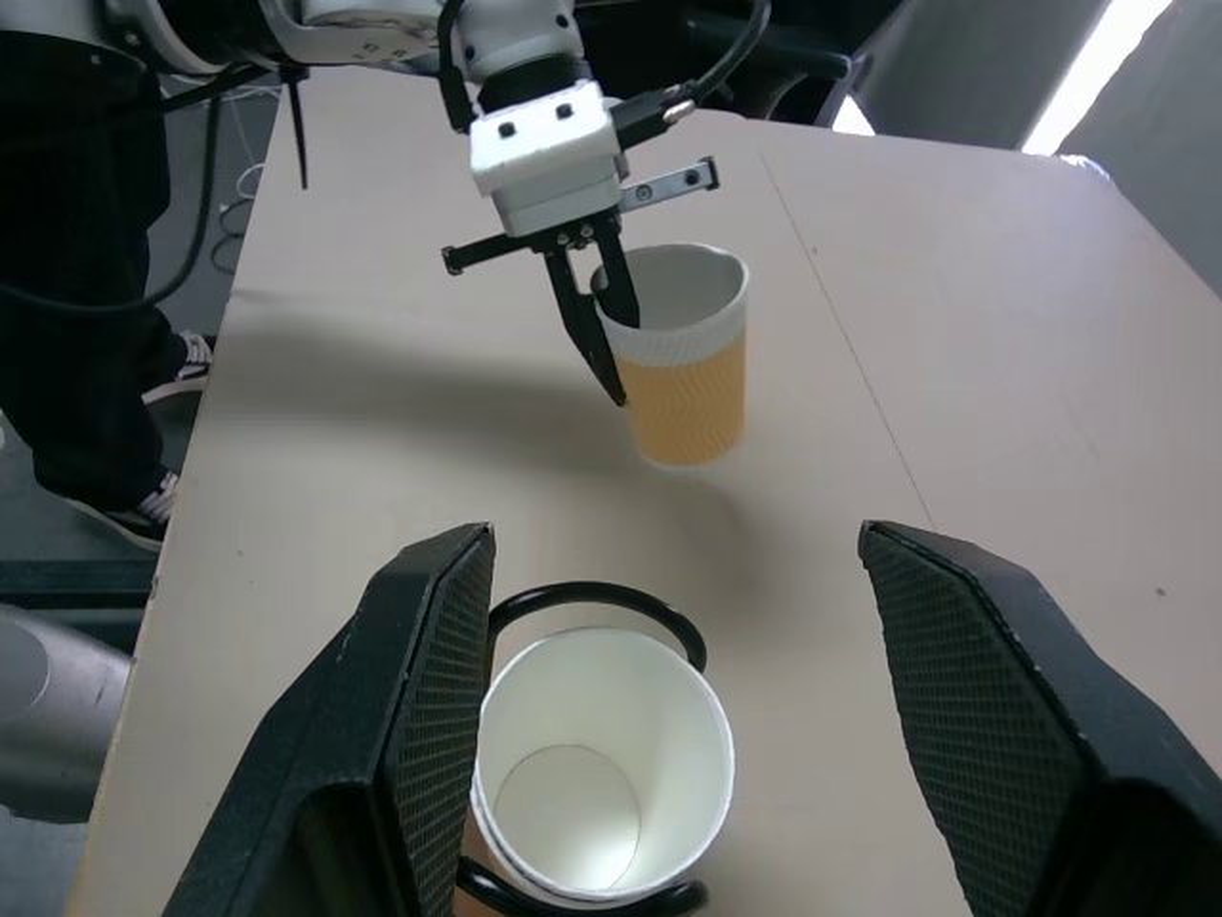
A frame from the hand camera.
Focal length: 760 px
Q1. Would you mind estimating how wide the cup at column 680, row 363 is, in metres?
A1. 0.058 m

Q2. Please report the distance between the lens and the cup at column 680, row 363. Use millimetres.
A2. 319 mm

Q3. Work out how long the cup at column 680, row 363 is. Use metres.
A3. 0.102 m

